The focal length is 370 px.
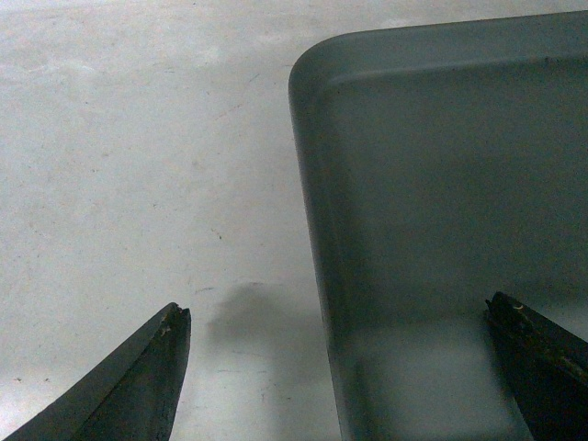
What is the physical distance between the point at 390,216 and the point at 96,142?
0.121 metres

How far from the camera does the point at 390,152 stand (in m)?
0.140

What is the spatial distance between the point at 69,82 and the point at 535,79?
0.702 feet

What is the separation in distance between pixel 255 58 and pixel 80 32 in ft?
0.337

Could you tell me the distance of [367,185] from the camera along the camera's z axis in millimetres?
131

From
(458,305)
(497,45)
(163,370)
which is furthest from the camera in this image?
(497,45)

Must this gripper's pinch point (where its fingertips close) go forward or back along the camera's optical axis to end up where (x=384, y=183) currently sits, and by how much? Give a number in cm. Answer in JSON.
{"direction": "forward", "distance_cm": 3.2}

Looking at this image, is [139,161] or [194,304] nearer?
[194,304]

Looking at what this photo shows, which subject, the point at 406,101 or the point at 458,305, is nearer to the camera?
the point at 458,305

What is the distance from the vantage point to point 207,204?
13.1 centimetres

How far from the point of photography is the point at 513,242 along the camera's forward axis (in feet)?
0.389

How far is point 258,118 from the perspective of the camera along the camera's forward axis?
15.5 cm

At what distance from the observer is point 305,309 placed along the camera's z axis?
4.26 inches

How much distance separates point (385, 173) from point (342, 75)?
5.4 cm

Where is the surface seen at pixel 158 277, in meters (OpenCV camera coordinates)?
(-0.046, 0.016, 0.118)

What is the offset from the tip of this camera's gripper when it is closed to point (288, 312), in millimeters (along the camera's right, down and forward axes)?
(-13, 2, 8)

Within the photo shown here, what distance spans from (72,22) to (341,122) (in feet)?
0.559

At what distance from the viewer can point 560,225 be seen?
0.121m

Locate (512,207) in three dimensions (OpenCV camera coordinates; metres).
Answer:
(0.072, -0.007, 0.126)

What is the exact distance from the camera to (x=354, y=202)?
0.127 meters

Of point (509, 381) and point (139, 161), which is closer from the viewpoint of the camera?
point (509, 381)

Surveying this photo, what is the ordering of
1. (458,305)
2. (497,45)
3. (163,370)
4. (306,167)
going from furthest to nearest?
(497,45)
(306,167)
(458,305)
(163,370)

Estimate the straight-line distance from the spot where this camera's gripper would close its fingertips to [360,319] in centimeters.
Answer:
1.0

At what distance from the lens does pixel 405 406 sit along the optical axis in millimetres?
93

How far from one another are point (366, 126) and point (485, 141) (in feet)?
0.154

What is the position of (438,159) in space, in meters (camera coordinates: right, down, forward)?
(0.051, -0.026, 0.139)

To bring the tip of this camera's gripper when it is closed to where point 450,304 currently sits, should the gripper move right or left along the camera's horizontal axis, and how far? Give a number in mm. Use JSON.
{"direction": "right", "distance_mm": 34}
